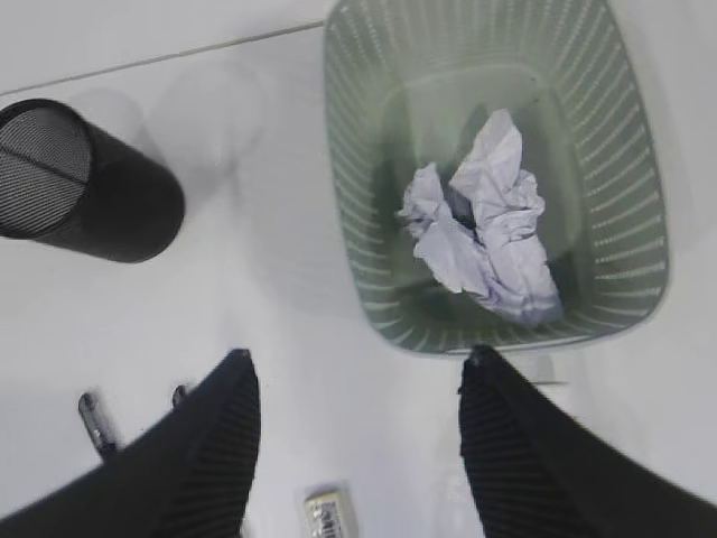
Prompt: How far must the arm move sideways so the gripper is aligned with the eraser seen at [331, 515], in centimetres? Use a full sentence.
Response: The lateral shift required before the jaws line up with the eraser seen at [331, 515] is 1.3 centimetres to the left.

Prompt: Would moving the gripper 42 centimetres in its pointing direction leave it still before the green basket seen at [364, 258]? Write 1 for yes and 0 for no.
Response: 0

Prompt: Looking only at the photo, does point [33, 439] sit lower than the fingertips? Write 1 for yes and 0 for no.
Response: 1.

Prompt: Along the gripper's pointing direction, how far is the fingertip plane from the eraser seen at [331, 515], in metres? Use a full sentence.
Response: The forward distance from the fingertips along the approach axis to the eraser seen at [331, 515] is 0.139 metres.

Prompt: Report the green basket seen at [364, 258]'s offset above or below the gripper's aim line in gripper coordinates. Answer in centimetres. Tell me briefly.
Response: It's 5.8 centimetres down.

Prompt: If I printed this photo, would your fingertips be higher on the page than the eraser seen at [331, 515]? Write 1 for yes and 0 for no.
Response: 1.

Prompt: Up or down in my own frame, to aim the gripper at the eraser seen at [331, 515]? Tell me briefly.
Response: Move the gripper down.

